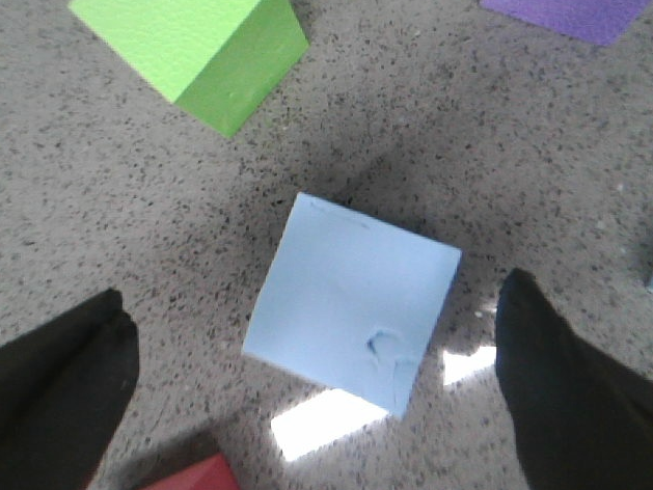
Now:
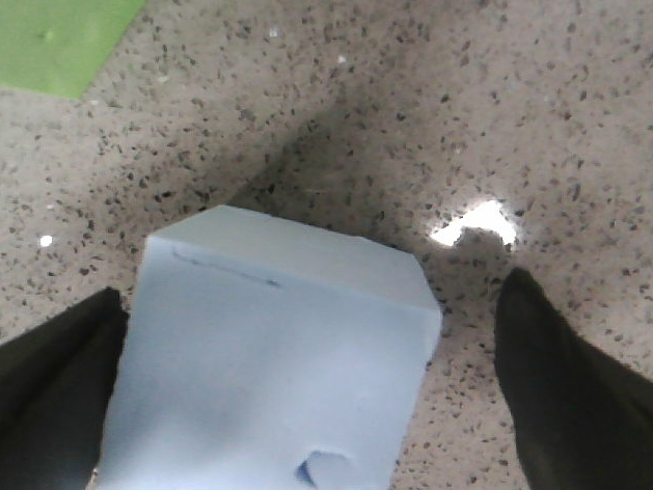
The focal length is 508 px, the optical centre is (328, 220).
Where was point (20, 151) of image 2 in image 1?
[187, 169]
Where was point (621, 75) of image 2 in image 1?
[584, 135]
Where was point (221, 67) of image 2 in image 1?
[323, 122]
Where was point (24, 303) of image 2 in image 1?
[174, 272]
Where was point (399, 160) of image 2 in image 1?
[436, 185]
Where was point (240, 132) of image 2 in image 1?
[332, 163]
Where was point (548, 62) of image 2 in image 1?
[536, 126]
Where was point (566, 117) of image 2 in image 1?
[548, 161]
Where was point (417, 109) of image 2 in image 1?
[450, 152]
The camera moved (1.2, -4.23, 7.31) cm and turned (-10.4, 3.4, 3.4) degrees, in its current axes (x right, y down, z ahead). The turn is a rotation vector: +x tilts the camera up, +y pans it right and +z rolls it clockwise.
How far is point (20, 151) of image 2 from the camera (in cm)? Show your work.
In image 1: (187, 169)
Lens distortion: small
With the camera's turn undone = (187, 169) rotated by (10.4, -3.4, -3.4) degrees = (143, 81)
Disparity in x = 143 - 20 = 123 px
Pixels from centre = 143 - 328 = -185 px
Depth = (focal length * move right - pixels from centre * move ahead) / disparity = (508 * 1.2 - (-185) * 7.31) / 123 = (609.6 - (-1352.35)) / 123 = 1961.95 / 123 = 16.0 cm
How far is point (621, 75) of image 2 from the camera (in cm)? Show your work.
In image 1: (584, 135)
Lens distortion: small
With the camera's turn undone = (584, 135) rotated by (10.4, -3.4, -3.4) degrees = (551, 25)
Disparity in x = 551 - 621 = -70 px
Pixels from centre = 551 - 328 = 223 px
Depth = (focal length * move right - pixels from centre * move ahead) / disparity = (508 * 1.2 - 223 * 7.31) / (-70) = (609.6 - 1630.13) / (-70) = -1020.53 / (-70) = 14.6 cm
